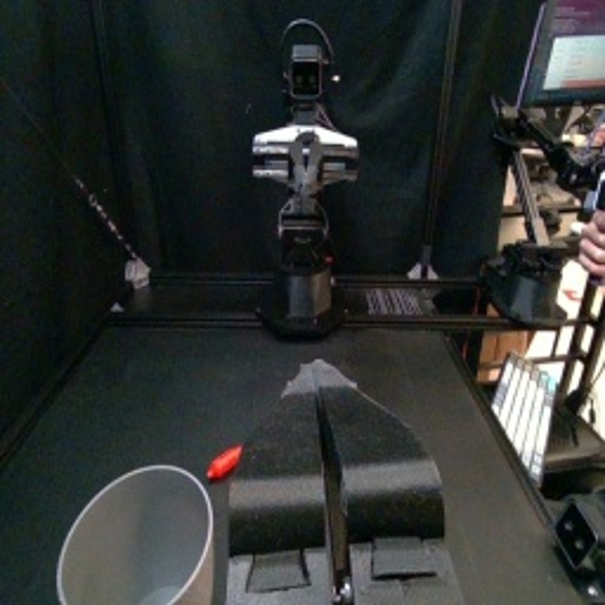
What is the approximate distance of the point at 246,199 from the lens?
1.037 m

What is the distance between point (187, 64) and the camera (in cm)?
92.8

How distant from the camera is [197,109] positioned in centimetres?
96.3

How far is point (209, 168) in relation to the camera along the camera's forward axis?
3.316ft

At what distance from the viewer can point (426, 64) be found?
92.7 centimetres

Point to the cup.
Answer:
(142,540)

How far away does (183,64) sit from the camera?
928 millimetres

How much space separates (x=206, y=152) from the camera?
99.8cm
